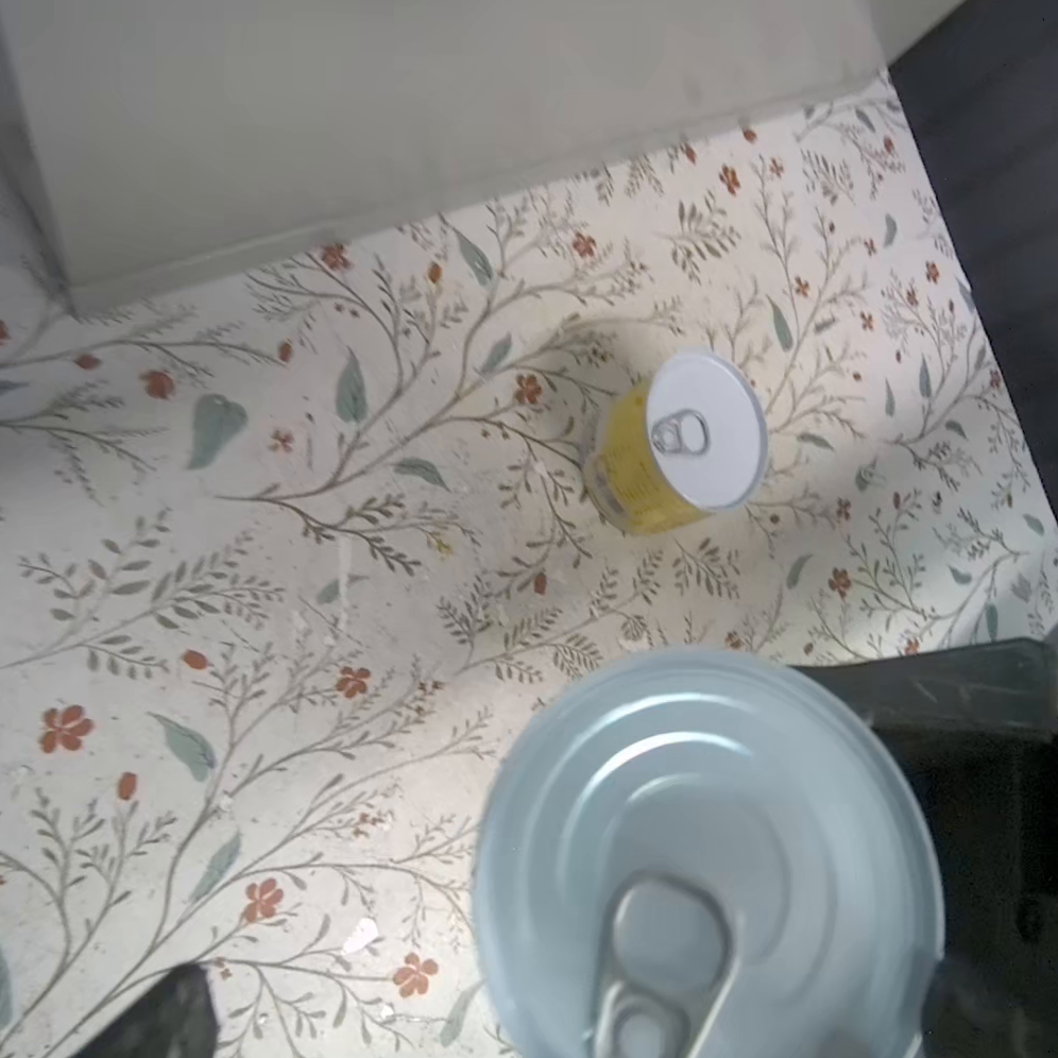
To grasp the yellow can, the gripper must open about 0.095 m.
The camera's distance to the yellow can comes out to 0.337 m.
